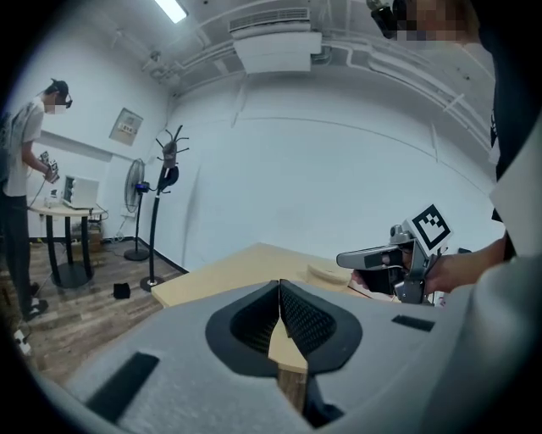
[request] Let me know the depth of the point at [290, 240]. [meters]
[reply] 1.16
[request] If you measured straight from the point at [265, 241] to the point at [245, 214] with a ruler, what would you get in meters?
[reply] 0.33
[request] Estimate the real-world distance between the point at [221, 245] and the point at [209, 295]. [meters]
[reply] 1.03
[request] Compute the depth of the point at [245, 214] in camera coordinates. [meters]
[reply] 1.27
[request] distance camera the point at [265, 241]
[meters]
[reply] 1.21
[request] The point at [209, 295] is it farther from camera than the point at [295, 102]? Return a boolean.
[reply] false
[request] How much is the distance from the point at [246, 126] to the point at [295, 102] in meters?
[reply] 0.64
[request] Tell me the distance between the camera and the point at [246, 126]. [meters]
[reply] 1.31
